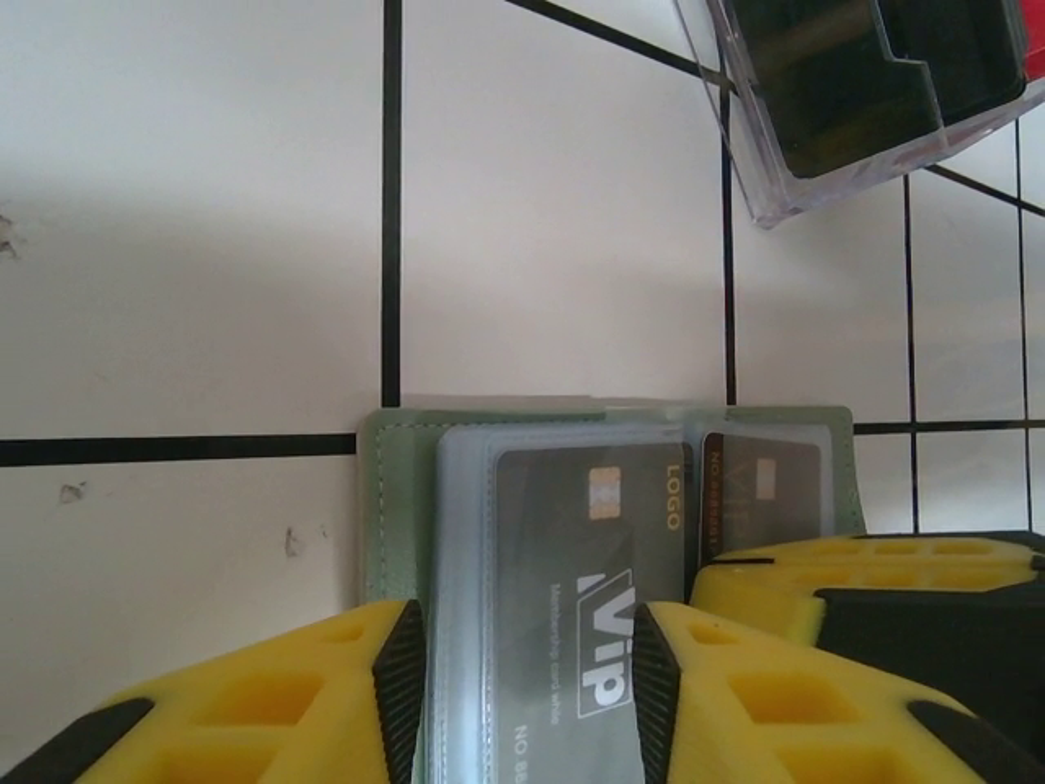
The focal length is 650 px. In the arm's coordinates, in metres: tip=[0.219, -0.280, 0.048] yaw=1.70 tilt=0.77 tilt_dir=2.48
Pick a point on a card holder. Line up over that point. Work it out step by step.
Card holder: pixel (394, 481)
Where the gripper would land: (430, 587)
Gap right in the image ≈ -0.005 m
Gap up in the image ≈ 0.020 m
Image right, in the arm's axes = (cos(yaw), sin(yaw)) = (cos(1.70), sin(1.70)) = (-0.129, 0.992)
Image up, in the arm's axes = (-sin(yaw), cos(yaw)) = (-0.992, -0.129)
Move = gap right × image right + gap up × image up = -0.005 × (-0.129, 0.992) + 0.020 × (-0.992, -0.129) = (-0.019, -0.008) m
New position = tip + move = (0.219, -0.280) + (-0.019, -0.008) = (0.200, -0.288) m
Distance to move = √((-0.019)² + (-0.008)²) = 0.021 m
Already lined up (within 0.02 m)? 0.021 ≥ 0.02, so no
